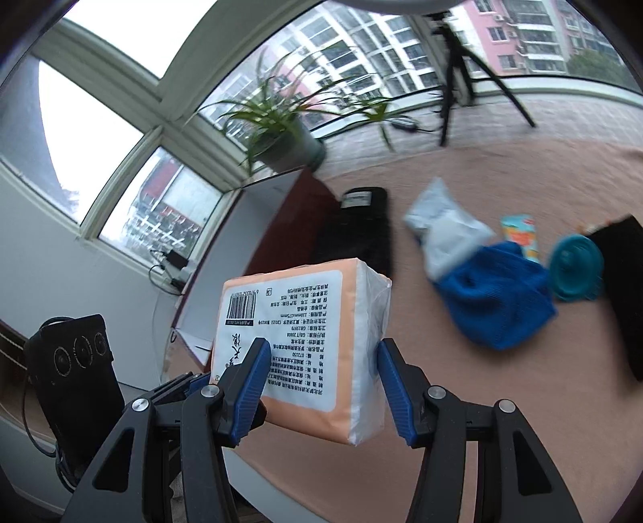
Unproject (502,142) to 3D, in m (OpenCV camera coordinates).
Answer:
(0.268, -0.205, 0.255)

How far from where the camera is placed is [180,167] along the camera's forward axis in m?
0.666

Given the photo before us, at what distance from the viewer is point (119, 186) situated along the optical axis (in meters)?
0.486

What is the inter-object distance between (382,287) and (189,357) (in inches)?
21.10

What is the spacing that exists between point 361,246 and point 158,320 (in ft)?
1.933

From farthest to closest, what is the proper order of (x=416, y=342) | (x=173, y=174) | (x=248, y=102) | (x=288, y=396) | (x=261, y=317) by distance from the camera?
(x=173, y=174) > (x=248, y=102) > (x=416, y=342) > (x=261, y=317) > (x=288, y=396)

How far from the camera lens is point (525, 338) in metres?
0.150

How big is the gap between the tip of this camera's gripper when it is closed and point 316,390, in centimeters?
3.3

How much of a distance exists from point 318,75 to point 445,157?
1.168 ft

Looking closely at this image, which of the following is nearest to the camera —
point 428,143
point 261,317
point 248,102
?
point 261,317

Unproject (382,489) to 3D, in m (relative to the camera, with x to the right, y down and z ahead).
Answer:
(0.060, 0.209, 0.176)

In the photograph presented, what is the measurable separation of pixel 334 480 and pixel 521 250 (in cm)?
30.4

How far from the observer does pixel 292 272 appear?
0.124 meters

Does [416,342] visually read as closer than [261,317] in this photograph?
No

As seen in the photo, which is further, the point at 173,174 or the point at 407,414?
the point at 173,174

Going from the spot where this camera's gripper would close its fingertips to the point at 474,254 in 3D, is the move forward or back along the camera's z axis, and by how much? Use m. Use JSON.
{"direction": "forward", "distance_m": 0.063}

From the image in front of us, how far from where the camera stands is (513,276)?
0.165 m

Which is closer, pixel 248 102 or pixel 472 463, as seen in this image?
pixel 472 463

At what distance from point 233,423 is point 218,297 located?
0.422 meters

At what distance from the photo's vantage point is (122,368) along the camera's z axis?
1.562 ft

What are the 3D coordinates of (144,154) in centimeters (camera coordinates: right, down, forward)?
(-53.5, -37.5, 53.4)

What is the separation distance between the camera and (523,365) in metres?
0.157

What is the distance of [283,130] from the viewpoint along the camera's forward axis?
462 mm

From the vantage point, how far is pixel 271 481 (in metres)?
0.249

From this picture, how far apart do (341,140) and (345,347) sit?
55.6 centimetres

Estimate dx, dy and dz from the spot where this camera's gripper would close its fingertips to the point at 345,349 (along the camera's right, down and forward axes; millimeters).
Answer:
(8, -8, -31)

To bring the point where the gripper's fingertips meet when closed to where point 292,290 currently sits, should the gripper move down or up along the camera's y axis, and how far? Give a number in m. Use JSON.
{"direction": "up", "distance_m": 0.031}
